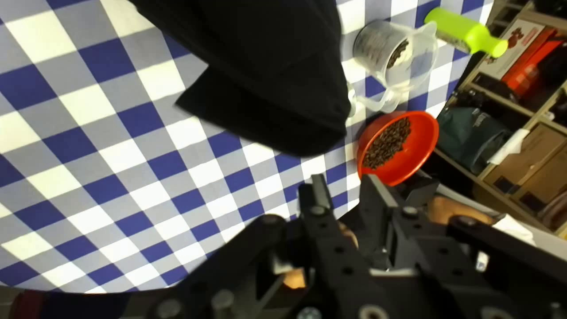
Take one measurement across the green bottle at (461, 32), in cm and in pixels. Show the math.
Real size ≈ 13.4 cm
Opposite edges: (425, 18), (505, 50)
Size in pixels = √((505 - 425)² + (50 - 18)²) = 86 px
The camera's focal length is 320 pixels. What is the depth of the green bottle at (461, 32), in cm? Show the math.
Depth = focal length · real size / size in pixels = 320 · 13.4 / 86 = 49.9 cm
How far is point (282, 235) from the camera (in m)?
0.12
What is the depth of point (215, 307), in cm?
8.3
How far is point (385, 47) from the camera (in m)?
0.44
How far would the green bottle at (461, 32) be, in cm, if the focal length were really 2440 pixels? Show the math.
Depth = focal length · real size / size in pixels = 2440 · 13.4 / 86 = 380.2 cm
